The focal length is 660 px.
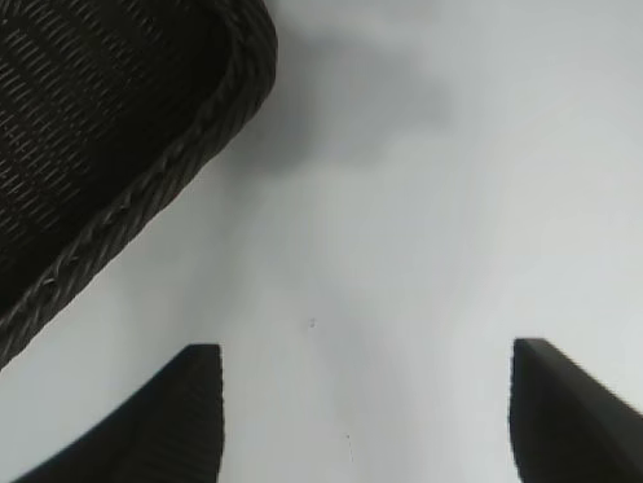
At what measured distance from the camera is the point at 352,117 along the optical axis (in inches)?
12.36

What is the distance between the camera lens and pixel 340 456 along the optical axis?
32.6cm

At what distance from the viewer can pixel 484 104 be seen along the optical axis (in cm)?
29.9

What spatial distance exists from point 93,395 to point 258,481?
9.6 cm

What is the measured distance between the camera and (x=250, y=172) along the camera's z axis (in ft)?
1.07

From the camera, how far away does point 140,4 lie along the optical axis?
1.029 ft

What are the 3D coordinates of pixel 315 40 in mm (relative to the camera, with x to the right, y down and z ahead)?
(-3, -96, 316)

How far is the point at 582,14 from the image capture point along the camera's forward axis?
0.29 meters

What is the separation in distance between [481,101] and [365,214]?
0.246ft

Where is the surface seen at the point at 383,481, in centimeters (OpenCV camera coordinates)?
(3.0, 11.5, 32.2)

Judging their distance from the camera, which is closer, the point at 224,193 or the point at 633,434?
the point at 633,434

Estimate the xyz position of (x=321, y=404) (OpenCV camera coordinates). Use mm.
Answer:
(0, 79, 326)

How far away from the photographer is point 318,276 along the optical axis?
1.056 feet

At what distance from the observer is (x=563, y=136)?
0.29 metres

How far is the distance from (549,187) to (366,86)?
3.80 inches

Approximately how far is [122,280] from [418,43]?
0.19 meters

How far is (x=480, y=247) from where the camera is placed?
30.4 centimetres

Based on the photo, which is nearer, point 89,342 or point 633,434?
point 633,434

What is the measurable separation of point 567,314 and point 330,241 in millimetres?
114

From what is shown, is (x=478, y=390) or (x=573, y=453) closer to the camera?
(x=573, y=453)

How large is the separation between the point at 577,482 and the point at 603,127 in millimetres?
231
